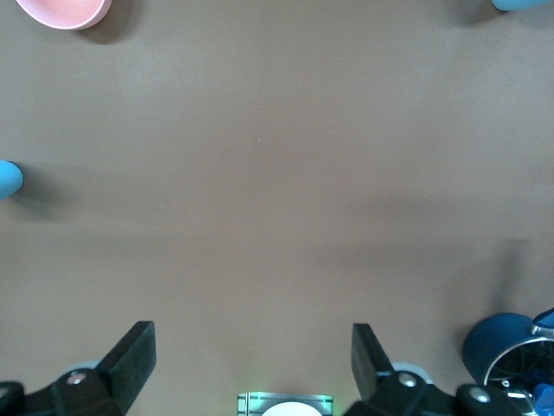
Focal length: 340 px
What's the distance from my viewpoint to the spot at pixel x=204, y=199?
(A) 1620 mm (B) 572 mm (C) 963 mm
B
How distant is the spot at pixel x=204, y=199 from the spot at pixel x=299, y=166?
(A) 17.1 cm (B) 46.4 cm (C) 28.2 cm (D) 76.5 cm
A
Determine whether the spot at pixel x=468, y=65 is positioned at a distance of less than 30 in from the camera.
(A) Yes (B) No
A
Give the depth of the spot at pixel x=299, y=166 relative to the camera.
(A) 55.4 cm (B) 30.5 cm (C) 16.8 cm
A
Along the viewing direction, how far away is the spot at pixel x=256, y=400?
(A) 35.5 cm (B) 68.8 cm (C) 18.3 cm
B
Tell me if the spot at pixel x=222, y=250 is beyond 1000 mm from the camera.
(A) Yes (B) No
B
